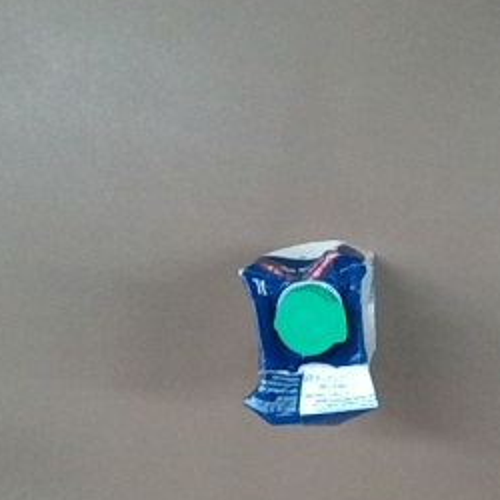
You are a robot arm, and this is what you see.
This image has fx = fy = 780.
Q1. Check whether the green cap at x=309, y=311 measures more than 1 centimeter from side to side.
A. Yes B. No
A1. A

